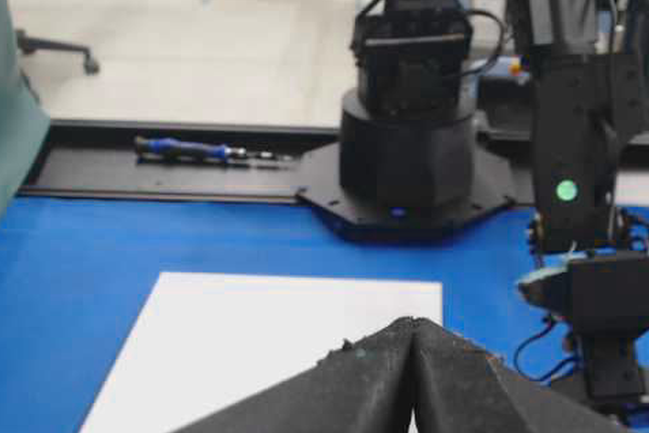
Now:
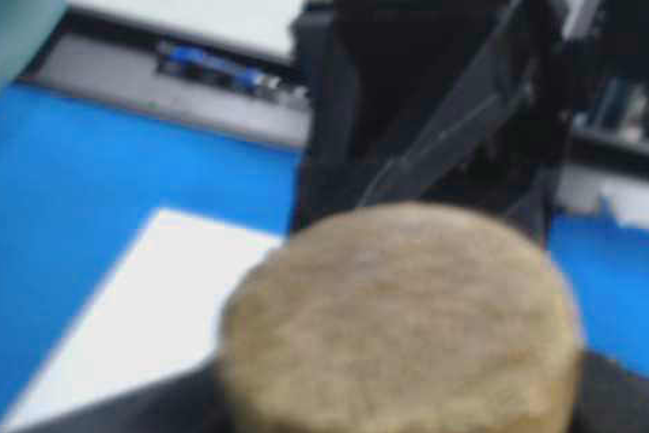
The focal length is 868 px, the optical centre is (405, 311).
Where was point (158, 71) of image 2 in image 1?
[139, 162]
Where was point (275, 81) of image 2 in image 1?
[242, 150]
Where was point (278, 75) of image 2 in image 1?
[242, 147]
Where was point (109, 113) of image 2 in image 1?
[104, 205]
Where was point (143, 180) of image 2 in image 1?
[144, 253]
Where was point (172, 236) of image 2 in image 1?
[177, 293]
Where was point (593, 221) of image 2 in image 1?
hidden
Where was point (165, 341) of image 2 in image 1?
[188, 377]
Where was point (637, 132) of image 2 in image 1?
hidden
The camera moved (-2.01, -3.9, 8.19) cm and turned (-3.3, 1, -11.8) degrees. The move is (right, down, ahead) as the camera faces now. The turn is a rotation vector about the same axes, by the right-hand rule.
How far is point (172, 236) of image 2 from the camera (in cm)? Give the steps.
In image 1: (177, 293)
Lens distortion: small
Without the rotation = (177, 293) rotated by (3.3, -1, 11.8) degrees = (174, 195)
Parallax in y = 195 - 236 = -41 px
Pixels from centre = 195 - 311 = -116 px
Depth = (focal length * move down - pixels from centre * move ahead) / parallax = (868 * (-3.9) - (-116) * 8.19) / (-41) = (-3385.2 - (-950.04)) / (-41) = -2435.16 / (-41) = 59.4 cm
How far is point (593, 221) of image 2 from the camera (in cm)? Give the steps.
In image 1: hidden, so can't triangulate
Depth by eye: about 73.1 cm
